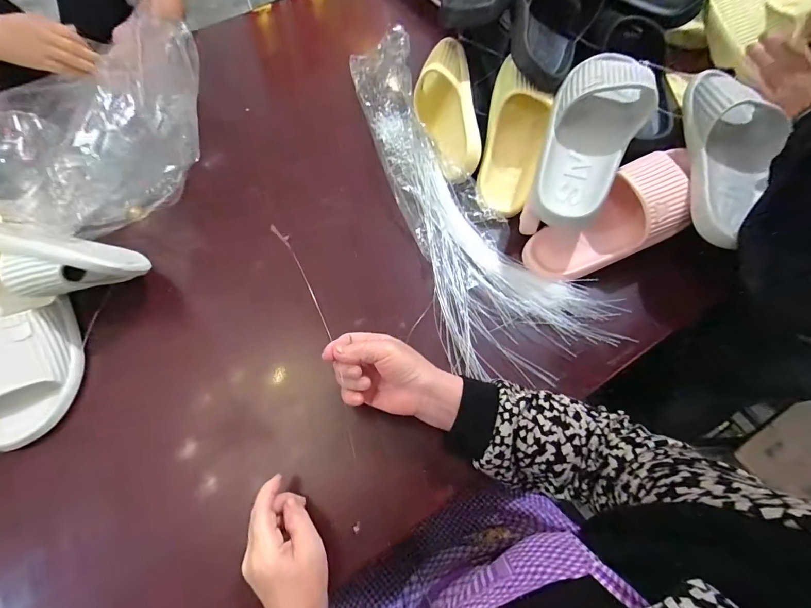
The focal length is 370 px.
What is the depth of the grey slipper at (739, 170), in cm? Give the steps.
Edges: (727, 73), (727, 249)
Actual size across the line of sight ≈ 21.7 cm
Apparent size = 249 − 73 = 176 px
Distance = focal length × actual size ÷ apparent size = 370 × 21.7 ÷ 176 = 45.6 cm
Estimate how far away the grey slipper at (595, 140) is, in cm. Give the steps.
Edges: (632, 57), (540, 220)
Actual size across the line of sight ≈ 23.4 cm
Apparent size = √((632 − 540)² + (220 − 57)²) = 187 px
Distance = focal length × actual size ÷ apparent size = 370 × 23.4 ÷ 187 = 46.3 cm
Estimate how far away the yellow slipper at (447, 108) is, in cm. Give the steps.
Edges: (442, 39), (466, 177)
Actual size across the line of sight ≈ 21.8 cm
Apparent size = √((466 − 442)² + (177 − 39)²) = 140 px
Distance = focal length × actual size ÷ apparent size = 370 × 21.8 ÷ 140 = 57.6 cm
